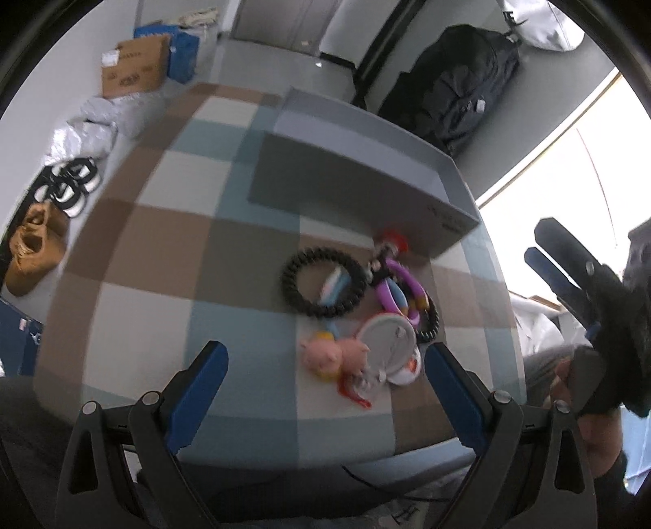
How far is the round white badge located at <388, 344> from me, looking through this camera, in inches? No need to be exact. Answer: 6 inches
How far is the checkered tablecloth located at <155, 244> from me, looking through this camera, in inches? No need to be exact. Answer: 5 inches
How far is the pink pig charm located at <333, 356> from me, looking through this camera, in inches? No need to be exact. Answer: 5 inches
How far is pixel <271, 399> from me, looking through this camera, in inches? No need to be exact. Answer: 5 inches
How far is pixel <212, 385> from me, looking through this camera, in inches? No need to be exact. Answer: 3 inches
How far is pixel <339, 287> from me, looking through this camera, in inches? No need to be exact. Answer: 6 inches
